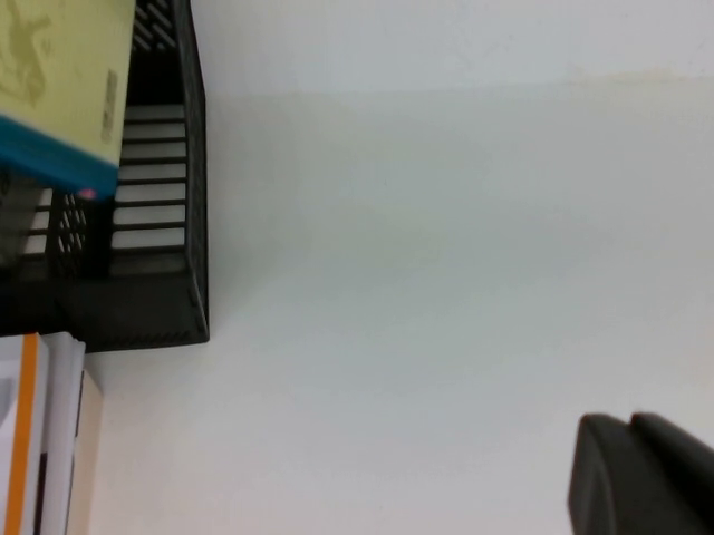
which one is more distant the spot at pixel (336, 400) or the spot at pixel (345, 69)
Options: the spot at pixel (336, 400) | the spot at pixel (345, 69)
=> the spot at pixel (345, 69)
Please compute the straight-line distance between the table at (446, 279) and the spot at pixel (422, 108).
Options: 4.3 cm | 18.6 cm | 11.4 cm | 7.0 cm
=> 18.6 cm
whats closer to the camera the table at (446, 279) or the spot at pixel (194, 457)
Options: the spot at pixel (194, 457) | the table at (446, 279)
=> the spot at pixel (194, 457)
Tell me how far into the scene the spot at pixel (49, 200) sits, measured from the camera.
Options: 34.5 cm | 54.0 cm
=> 54.0 cm
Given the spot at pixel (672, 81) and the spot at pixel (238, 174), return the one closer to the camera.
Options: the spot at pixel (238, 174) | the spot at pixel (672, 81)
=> the spot at pixel (238, 174)
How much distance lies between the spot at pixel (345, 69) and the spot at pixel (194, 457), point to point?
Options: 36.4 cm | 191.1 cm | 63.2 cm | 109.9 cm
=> 36.4 cm
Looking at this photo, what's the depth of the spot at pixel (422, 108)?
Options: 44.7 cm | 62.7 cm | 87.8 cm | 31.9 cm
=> 62.7 cm
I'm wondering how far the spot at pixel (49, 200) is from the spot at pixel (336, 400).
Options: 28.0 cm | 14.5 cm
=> 28.0 cm
